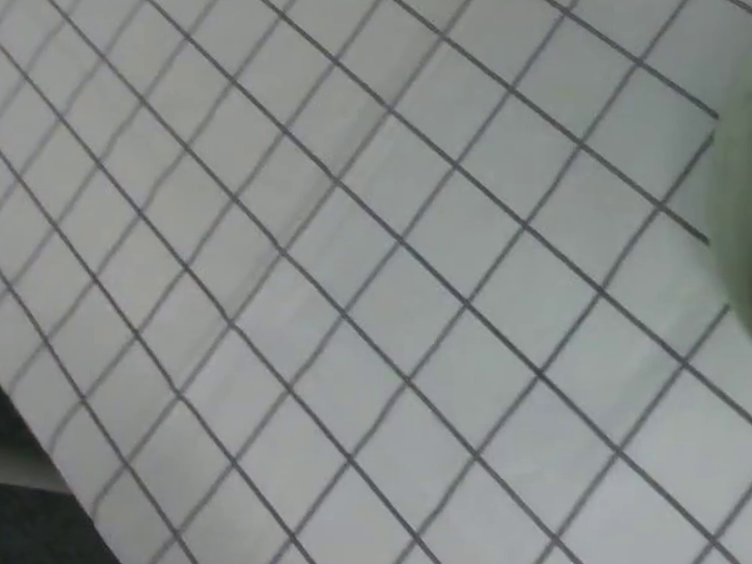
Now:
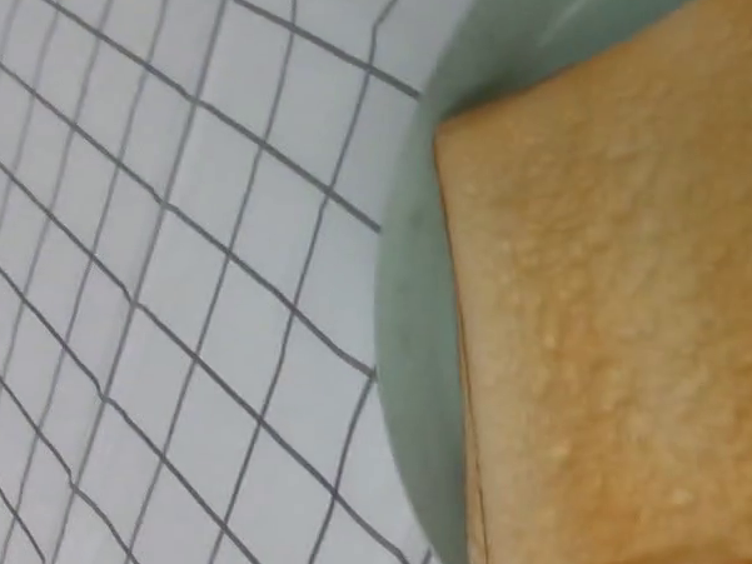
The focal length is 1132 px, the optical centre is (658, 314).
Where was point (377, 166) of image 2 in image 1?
[700, 58]
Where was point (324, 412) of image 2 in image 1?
[601, 227]
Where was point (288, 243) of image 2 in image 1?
[584, 93]
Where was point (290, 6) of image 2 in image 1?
out of view
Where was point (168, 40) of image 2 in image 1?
out of view
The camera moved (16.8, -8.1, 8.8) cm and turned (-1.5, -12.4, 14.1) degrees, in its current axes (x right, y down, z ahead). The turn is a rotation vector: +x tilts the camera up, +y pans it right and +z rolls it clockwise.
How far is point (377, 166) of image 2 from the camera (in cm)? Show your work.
Match in image 1: (700, 58)
Lens distortion: small
With the camera's turn undone = (700, 58) rotated by (1.5, 12.4, -14.1) degrees = (879, -14)
Disparity in x = 879 - 377 = 502 px
Pixels from centre = 879 - 658 = 221 px
Depth = (focal length * move right - pixels from centre * move ahead) / disparity = (1132 * 16.8 - 221 * 8.8) / 502 = (19017.6 - 1944.8) / 502 = 17072.8 / 502 = 34.0 cm
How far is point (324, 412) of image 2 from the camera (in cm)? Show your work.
Match in image 1: (601, 227)
Lens distortion: small
With the camera's turn undone = (601, 227) rotated by (1.5, 12.4, -14.1) degrees = (822, 183)
Disparity in x = 822 - 324 = 498 px
Pixels from centre = 822 - 658 = 164 px
Depth = (focal length * move right - pixels from centre * move ahead) / disparity = (1132 * 16.8 - 164 * 8.8) / 498 = (19017.6 - 1443.2) / 498 = 17574.4 / 498 = 35.3 cm
